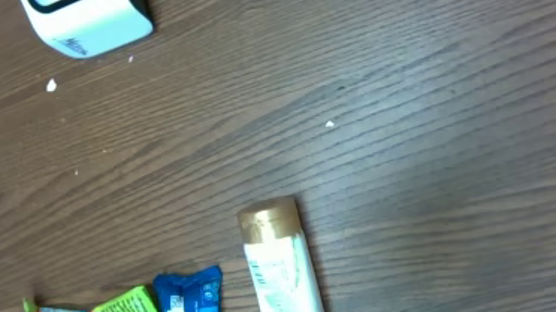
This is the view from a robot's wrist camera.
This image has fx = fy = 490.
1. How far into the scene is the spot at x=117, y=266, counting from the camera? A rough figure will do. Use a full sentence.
Measured from the camera, the spot at x=117, y=266 is 18 inches away.
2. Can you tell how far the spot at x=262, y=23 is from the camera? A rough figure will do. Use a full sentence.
The camera is separated from the spot at x=262, y=23 by 17 inches.
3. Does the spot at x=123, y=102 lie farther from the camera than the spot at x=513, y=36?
yes
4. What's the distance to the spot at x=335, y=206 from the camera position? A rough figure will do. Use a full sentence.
The spot at x=335, y=206 has a depth from the camera of 16 inches.
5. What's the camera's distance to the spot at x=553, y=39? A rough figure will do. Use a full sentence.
The spot at x=553, y=39 has a depth from the camera of 15 inches.
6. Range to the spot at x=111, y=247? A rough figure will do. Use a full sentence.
The spot at x=111, y=247 lies at roughly 18 inches from the camera.
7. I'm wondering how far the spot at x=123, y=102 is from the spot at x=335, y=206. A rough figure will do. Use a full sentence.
The direct distance between the spot at x=335, y=206 and the spot at x=123, y=102 works out to 9 inches.
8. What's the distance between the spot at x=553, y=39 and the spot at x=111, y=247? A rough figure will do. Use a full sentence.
Measured point to point, the spot at x=553, y=39 and the spot at x=111, y=247 are 16 inches apart.
